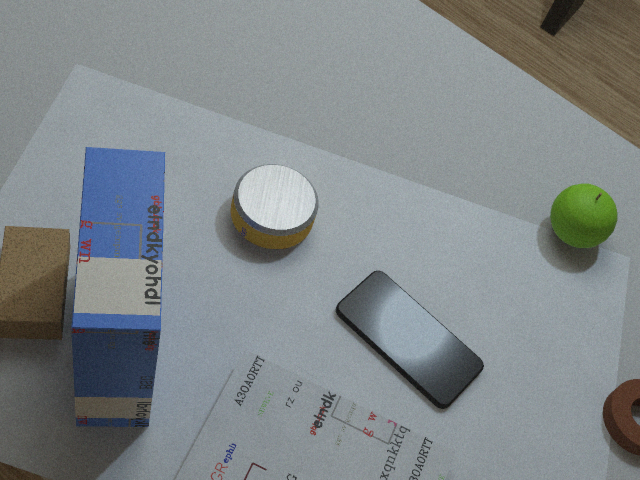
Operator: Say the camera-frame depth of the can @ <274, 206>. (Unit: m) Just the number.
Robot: 0.935
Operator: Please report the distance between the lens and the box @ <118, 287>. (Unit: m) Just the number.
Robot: 0.684
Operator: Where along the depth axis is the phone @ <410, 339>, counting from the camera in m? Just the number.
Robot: 0.918
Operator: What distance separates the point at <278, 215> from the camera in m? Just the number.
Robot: 0.931
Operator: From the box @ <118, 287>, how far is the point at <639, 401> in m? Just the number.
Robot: 0.531
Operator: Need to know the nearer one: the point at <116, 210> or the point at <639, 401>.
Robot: point at <116, 210>
